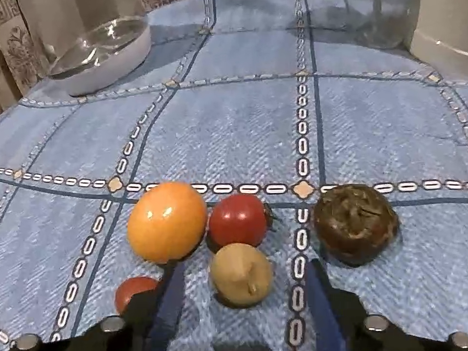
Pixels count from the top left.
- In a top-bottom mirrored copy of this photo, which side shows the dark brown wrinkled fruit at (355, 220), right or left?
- right
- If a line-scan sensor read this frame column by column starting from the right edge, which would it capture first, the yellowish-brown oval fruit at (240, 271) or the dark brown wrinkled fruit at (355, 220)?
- the dark brown wrinkled fruit
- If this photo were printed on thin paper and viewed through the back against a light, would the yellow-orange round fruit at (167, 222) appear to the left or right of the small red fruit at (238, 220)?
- right
